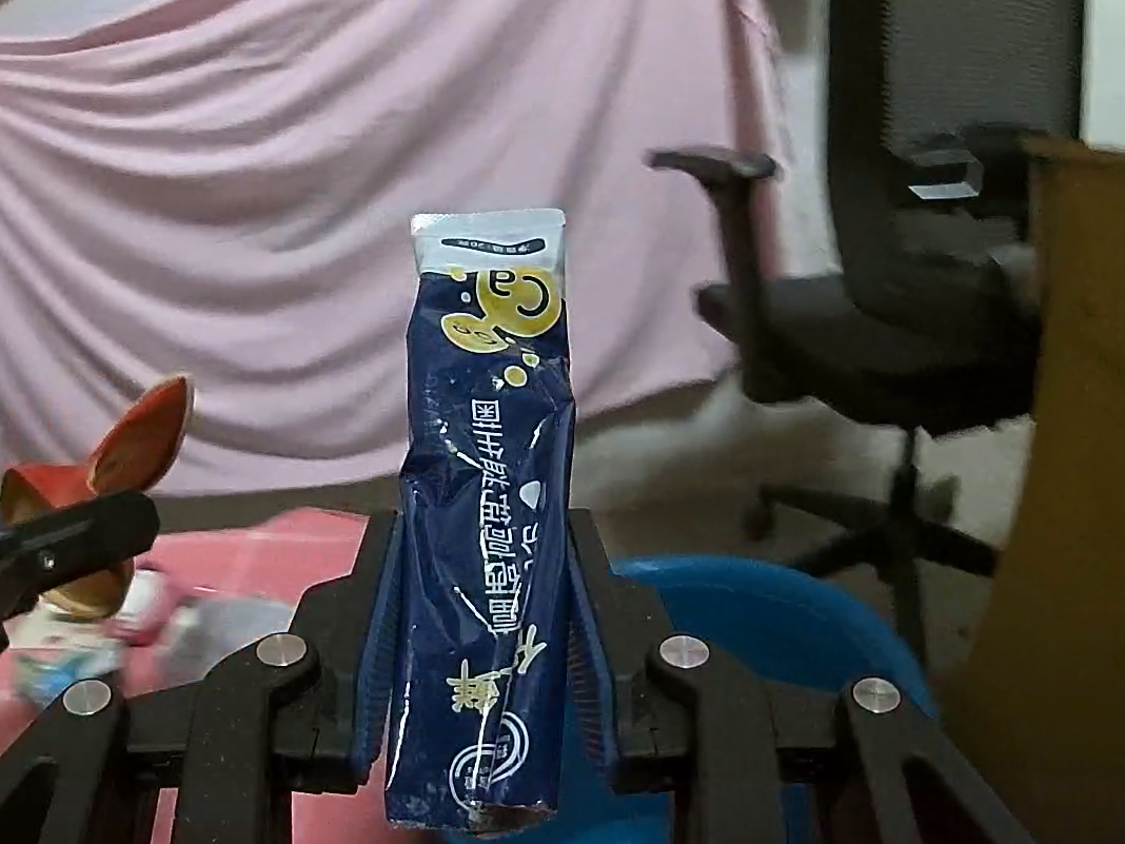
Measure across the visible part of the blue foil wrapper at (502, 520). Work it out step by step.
Physical size ≈ 2.9 cm
Edge pixels: (401, 516), (566, 524)
Size in the image = √((566 − 401)² + (524 − 516)²) = 165 px
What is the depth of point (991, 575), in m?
0.631
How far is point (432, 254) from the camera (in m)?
0.151
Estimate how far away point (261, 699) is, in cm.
6.7
